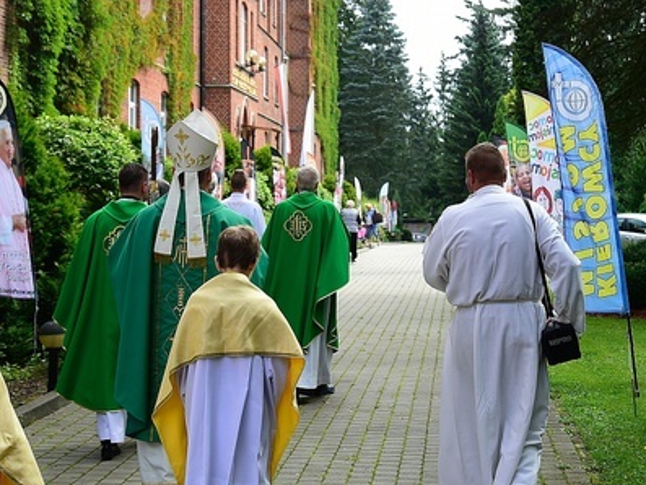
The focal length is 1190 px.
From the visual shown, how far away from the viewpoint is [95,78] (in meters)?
23.9

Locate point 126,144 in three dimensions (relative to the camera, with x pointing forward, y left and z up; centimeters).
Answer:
(1870, 308, 155)

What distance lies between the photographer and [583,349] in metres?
15.7

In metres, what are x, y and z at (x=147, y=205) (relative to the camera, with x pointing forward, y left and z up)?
(7.73, 1.13, 0.24)

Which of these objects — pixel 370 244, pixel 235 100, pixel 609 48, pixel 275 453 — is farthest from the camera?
pixel 370 244

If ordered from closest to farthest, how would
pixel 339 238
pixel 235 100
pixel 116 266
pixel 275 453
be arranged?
pixel 275 453, pixel 116 266, pixel 339 238, pixel 235 100

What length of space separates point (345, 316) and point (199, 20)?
21026 millimetres

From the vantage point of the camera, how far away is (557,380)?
12853mm

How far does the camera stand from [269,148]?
34856 mm

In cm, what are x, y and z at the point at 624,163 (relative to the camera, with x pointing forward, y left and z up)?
(5627, -1447, 378)

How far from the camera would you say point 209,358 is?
5693 millimetres

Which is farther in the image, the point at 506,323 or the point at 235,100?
the point at 235,100

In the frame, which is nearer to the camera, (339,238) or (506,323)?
(506,323)

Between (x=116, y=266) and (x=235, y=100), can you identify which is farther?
(x=235, y=100)

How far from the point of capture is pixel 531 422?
6.50 metres

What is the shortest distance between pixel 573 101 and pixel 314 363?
153 inches

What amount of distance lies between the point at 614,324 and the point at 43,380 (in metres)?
10.6

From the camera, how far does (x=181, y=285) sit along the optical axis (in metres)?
7.15

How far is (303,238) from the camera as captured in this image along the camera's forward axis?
449 inches

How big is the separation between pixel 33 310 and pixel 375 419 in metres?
4.56

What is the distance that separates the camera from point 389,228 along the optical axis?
69.4 m

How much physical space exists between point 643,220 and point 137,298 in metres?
34.7

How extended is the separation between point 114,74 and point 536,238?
69.4ft
